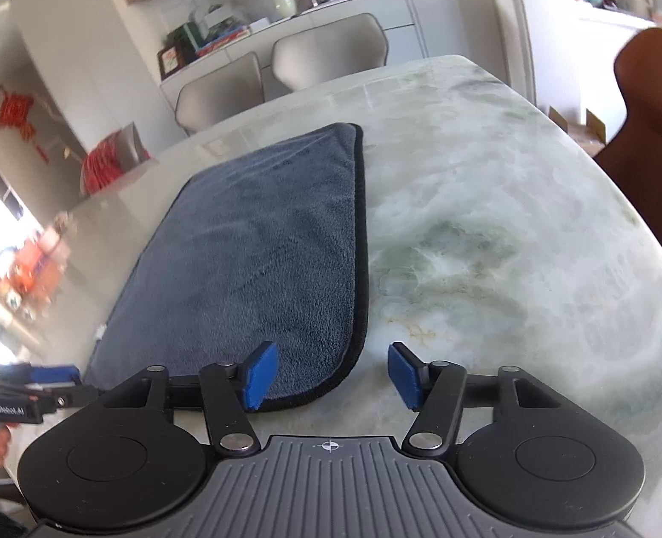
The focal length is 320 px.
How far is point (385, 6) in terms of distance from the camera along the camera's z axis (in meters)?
0.994

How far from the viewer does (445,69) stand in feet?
1.616

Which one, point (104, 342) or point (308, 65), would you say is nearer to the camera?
point (104, 342)

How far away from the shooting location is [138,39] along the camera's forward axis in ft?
3.614

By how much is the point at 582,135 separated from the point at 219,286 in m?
1.406

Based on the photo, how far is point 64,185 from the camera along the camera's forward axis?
7.607 ft

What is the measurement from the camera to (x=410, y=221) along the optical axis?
238 millimetres

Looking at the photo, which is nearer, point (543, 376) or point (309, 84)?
point (543, 376)

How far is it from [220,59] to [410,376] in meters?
1.605

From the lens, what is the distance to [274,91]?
118.9 centimetres

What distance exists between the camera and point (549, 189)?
20.9 cm

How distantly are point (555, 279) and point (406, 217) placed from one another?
0.122 meters

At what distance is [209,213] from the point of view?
1.156ft

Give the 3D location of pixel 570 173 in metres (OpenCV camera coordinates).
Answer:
(0.209, -0.085, 0.213)

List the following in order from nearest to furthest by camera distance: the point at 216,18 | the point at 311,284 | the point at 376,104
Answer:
the point at 311,284 → the point at 376,104 → the point at 216,18

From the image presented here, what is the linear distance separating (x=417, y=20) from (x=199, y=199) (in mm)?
1279

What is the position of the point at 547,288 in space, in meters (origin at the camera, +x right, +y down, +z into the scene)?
(0.129, 0.011, 0.160)

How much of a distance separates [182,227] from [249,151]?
186 mm

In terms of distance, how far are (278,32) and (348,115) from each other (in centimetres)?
109.7

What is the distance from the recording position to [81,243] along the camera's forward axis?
0.573 metres

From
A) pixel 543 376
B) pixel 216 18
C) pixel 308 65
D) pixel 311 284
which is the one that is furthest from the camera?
pixel 216 18

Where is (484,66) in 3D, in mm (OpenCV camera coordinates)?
(700, -936, 1129)

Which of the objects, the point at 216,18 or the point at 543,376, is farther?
the point at 216,18
